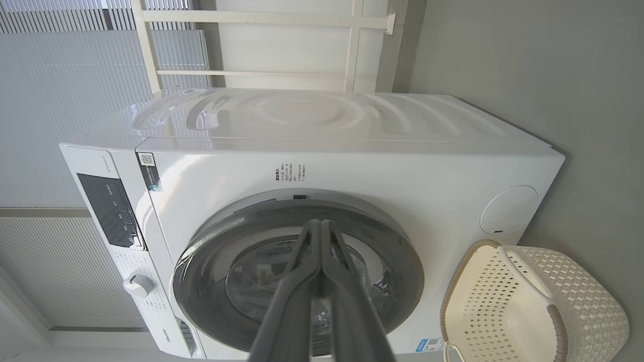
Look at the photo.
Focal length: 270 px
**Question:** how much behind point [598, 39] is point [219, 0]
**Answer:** Approx. 47.9cm

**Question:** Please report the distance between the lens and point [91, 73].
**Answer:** Approx. 91.9cm

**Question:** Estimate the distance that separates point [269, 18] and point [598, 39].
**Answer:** Approx. 75.5cm

